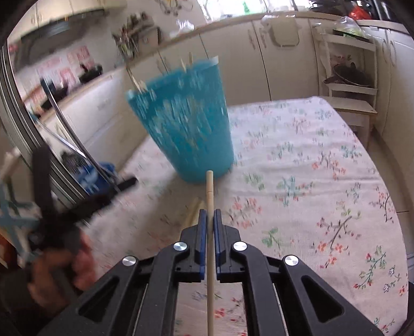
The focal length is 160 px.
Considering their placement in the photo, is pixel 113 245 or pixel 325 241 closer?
pixel 325 241

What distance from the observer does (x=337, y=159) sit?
0.19 m

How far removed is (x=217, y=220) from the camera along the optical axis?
103 mm

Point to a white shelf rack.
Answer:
(347, 87)

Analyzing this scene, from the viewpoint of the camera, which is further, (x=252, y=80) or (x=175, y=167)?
(x=252, y=80)

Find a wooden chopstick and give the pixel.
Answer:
(210,188)

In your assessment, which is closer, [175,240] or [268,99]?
[175,240]

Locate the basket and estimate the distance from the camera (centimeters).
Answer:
[182,122], 17.5 centimeters

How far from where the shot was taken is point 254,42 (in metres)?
0.79

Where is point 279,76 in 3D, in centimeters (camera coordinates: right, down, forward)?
(48.2, -61.7, 89.7)

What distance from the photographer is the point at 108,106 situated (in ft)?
3.52

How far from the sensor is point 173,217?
0.22 m

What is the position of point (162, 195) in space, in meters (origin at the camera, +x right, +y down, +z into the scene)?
(-0.073, 0.044, 0.256)

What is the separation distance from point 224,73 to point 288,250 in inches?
46.04

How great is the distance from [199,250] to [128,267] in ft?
0.12

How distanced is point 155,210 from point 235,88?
110.7 centimetres

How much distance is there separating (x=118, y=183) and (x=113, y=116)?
1.23 metres

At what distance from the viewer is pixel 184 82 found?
0.15 m

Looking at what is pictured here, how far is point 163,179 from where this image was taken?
11.24 inches

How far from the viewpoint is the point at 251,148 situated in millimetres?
270
